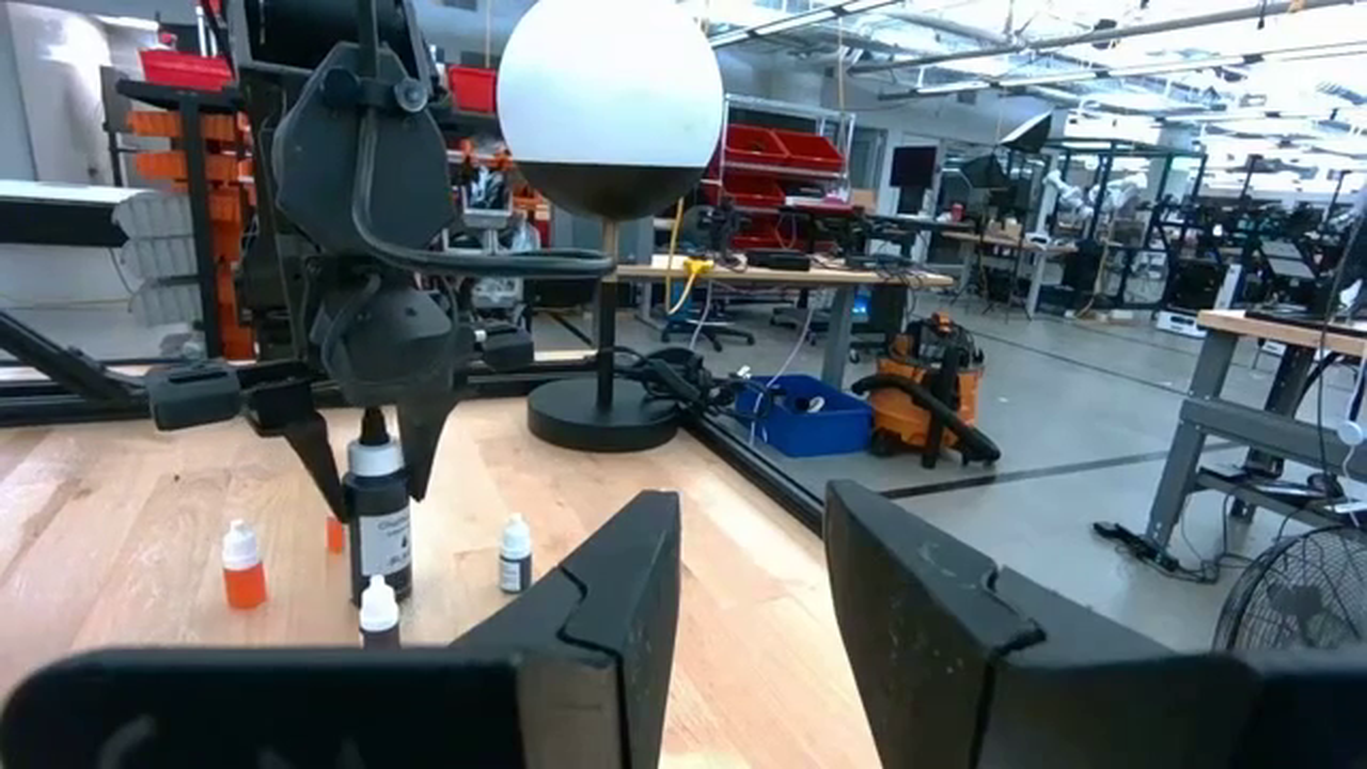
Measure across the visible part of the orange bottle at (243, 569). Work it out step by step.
True size ≈ 5.0 cm
Opposite edges: (238, 519), (248, 606)
Size in the image = √((248 - 238)² + (606 - 519)²) = 88 px
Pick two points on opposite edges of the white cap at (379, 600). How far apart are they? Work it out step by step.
True size ≈ 2.8 cm
Opposite edges: (379, 575), (379, 631)
Size in the image = 631 - 575 = 56 px
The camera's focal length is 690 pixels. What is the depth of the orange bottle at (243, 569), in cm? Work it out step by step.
Distance = focal length × true size / size in the image = 690 × 5.0 / 88 = 39.2 cm
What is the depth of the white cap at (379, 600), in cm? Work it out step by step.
Distance = focal length × true size / size in the image = 690 × 2.8 / 56 = 34.5 cm
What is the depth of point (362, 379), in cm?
29.6
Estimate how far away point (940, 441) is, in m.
2.835
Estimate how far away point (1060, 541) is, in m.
2.323
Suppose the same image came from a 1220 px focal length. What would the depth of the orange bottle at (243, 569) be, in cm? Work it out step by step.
Distance = focal length × true size / size in the image = 1220 × 5.0 / 88 = 69.3 cm
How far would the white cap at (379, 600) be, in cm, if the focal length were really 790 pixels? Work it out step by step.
Distance = focal length × true size / size in the image = 790 × 2.8 / 56 = 39.5 cm
